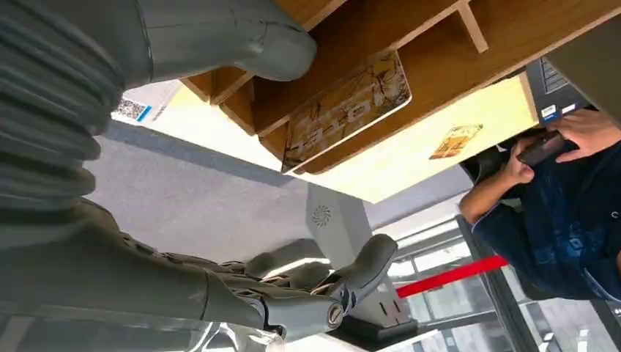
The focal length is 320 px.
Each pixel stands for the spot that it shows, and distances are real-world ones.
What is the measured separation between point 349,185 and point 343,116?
410 millimetres

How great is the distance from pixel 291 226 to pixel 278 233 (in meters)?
0.163

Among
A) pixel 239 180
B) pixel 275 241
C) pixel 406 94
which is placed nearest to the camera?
pixel 406 94

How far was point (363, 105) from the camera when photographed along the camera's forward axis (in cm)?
11.7

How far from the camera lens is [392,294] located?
46.31 inches

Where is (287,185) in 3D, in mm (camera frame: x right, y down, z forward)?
(-155, 44, 2066)

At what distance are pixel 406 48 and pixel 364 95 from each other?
2.03 inches

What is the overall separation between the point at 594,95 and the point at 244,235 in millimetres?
2645

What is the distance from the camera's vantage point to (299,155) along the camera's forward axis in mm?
124

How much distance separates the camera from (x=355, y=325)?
101.8 centimetres

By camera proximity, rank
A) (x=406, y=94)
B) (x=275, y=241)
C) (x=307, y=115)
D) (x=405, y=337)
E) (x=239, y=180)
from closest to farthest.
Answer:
1. (x=406, y=94)
2. (x=307, y=115)
3. (x=405, y=337)
4. (x=239, y=180)
5. (x=275, y=241)

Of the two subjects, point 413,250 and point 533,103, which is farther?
point 413,250

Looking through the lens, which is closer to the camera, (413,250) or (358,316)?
(358,316)

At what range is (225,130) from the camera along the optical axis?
13.42 inches

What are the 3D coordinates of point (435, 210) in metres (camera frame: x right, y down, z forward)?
(1.018, 0.266, 2.594)

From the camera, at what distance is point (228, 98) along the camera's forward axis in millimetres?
149

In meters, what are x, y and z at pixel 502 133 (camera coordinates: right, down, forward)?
(0.284, -0.067, 0.467)

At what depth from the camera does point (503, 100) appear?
0.385 metres

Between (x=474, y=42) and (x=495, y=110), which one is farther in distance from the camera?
(x=495, y=110)

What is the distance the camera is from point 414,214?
2.649 m

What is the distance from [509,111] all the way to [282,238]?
2.604 m

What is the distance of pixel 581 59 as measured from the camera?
0.193 meters

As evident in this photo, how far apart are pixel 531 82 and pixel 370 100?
0.324 metres
